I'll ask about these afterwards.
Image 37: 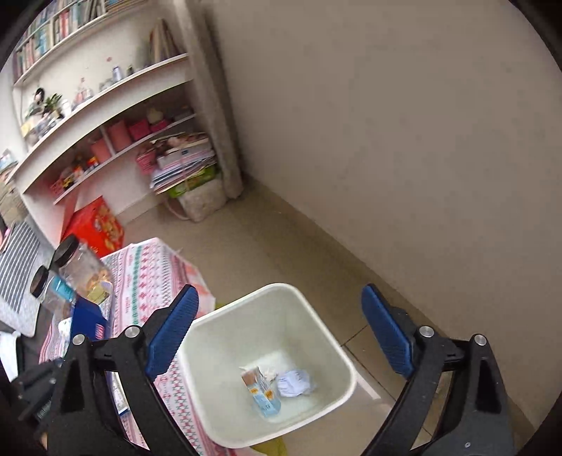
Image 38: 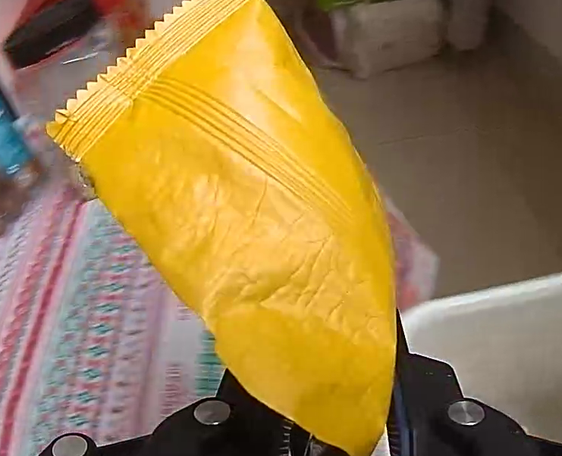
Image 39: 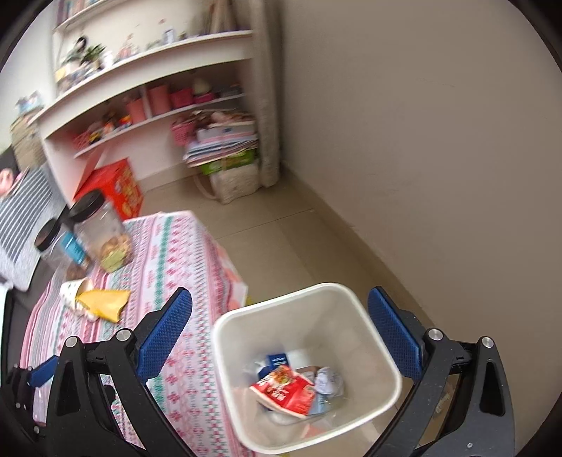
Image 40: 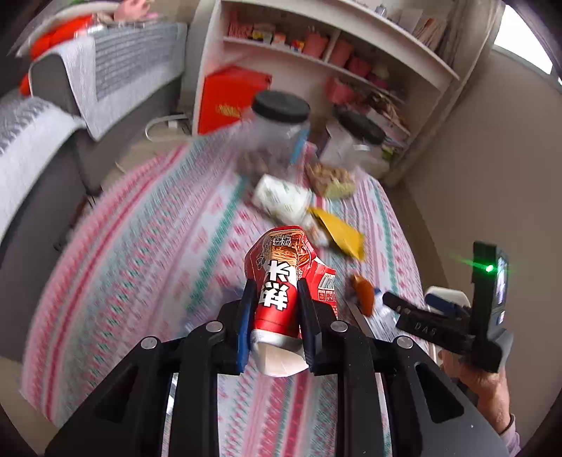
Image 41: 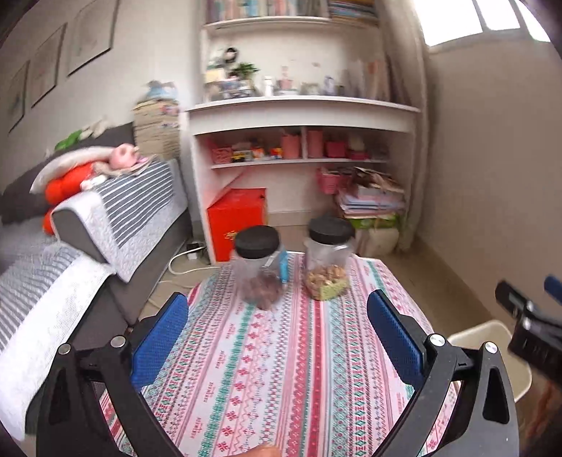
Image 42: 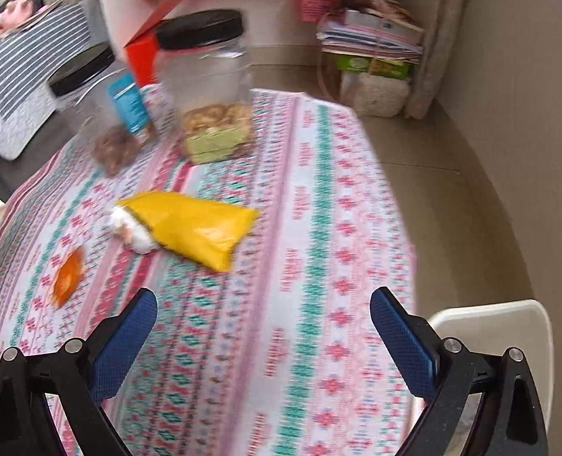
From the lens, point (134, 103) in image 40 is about 55.0cm away.
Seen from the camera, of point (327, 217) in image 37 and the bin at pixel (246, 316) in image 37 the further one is point (327, 217) in image 37.
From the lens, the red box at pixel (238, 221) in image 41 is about 101.6cm away.
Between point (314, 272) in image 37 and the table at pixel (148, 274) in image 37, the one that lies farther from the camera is point (314, 272) in image 37.
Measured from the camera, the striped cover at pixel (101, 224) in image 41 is 53.1cm away.
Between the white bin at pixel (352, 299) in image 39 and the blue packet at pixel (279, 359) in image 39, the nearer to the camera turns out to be the white bin.
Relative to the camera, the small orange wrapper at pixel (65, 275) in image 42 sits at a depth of 20.5cm.
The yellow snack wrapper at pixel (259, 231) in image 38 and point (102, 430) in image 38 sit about 26.3cm from each other.
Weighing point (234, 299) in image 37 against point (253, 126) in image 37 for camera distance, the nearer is point (234, 299) in image 37.
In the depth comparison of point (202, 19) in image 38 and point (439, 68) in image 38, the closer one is point (202, 19) in image 38.
